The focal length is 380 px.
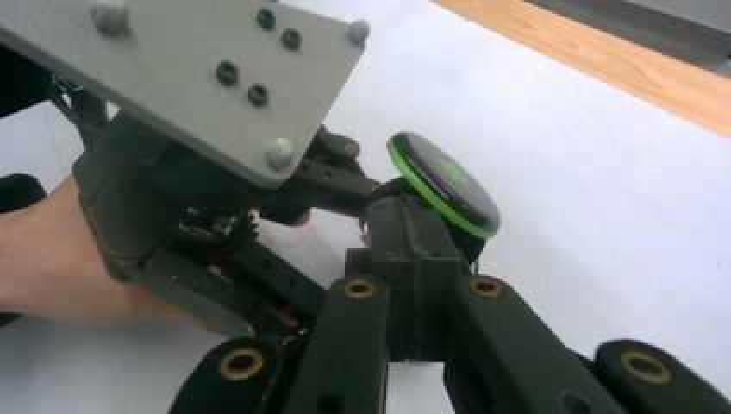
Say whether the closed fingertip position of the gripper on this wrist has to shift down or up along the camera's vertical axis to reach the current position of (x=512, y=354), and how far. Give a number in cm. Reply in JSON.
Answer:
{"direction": "down", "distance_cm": 1.9}

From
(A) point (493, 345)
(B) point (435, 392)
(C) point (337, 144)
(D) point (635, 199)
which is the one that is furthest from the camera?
(D) point (635, 199)

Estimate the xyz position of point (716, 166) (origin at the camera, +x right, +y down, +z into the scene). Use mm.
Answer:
(229, -26, 243)

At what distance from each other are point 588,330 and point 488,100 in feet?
0.611

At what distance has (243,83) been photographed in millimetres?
64

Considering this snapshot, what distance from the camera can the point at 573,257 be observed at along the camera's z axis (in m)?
0.217

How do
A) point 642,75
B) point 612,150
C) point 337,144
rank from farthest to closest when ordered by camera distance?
point 642,75 > point 612,150 > point 337,144

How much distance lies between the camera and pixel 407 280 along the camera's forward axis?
91mm

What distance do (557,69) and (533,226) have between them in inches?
6.45

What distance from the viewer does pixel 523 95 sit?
30.2 centimetres

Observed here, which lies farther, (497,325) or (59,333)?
(59,333)

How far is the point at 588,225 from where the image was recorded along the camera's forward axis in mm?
229

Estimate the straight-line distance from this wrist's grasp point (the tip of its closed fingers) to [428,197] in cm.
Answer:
1.9

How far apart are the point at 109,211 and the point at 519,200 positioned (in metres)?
0.225

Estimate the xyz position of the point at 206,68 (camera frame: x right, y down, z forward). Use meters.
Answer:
(-0.026, -0.023, 0.062)

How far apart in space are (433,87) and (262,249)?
259mm

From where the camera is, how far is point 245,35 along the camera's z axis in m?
0.068

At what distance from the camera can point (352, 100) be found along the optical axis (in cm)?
32.1

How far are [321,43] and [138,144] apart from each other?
2.03 inches

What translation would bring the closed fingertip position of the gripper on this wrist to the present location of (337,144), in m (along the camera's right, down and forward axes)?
(-0.021, -0.033, 0.046)

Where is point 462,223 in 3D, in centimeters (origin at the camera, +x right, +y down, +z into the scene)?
(3.1, 0.5, 12.0)

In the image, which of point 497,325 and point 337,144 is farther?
point 337,144

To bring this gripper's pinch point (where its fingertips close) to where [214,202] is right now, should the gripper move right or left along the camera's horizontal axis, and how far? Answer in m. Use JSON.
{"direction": "left", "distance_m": 0.042}

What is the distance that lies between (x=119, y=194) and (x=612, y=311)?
0.227 meters

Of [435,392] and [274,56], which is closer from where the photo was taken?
[274,56]

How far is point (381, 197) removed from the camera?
0.137 metres

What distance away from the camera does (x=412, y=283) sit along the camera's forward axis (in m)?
0.091
